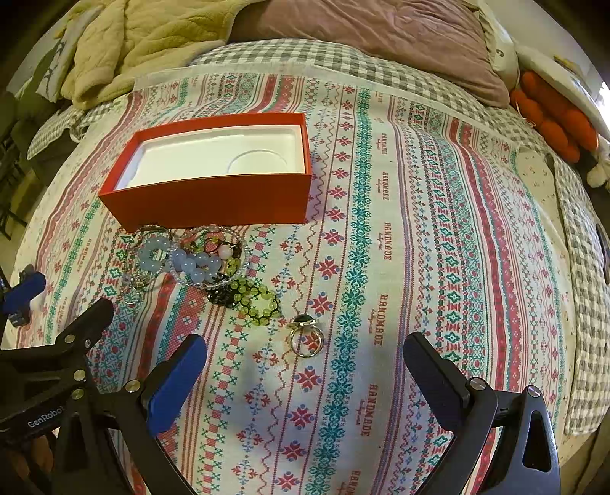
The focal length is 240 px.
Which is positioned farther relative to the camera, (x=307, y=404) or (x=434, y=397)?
(x=307, y=404)

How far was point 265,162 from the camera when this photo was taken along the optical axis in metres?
0.187

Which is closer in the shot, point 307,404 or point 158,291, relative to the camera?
point 307,404

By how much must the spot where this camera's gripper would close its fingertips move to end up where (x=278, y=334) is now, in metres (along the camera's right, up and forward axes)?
(-0.021, -0.012, 0.037)

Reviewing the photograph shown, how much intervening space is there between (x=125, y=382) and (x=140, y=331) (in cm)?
4.7

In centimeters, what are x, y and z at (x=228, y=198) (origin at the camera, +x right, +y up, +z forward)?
(-5.8, 5.3, 16.6)

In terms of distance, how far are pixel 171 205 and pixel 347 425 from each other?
0.216 m

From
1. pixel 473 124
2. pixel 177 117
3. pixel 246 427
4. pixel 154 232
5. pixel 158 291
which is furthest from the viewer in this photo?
pixel 473 124

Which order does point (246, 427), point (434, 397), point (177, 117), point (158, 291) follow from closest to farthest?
point (434, 397) → point (246, 427) → point (158, 291) → point (177, 117)

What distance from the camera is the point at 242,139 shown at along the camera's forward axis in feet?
0.639

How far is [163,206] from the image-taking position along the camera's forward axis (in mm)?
162

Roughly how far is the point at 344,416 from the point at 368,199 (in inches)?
7.71

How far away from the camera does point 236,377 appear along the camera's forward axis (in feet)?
0.486

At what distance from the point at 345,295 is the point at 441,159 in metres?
0.238

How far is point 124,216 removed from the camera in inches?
6.40

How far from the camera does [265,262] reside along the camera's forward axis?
0.612ft

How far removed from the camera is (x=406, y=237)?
0.203 meters

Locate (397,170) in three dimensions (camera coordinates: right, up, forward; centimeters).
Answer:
(10.5, 11.3, 23.9)

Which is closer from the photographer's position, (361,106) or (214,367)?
(214,367)

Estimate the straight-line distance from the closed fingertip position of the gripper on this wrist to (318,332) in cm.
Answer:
4.1

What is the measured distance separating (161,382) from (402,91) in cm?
46.7

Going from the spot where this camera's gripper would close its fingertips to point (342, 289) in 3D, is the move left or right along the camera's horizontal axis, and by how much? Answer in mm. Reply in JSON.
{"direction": "right", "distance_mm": 28}

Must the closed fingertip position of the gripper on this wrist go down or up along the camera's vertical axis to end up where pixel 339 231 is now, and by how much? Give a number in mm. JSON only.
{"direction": "up", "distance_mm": 68}

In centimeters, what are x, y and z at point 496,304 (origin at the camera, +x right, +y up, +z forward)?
(19.6, -3.7, 18.2)

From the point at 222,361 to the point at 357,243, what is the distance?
0.142 metres

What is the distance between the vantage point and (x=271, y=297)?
6.87 inches

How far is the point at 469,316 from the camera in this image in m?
0.175
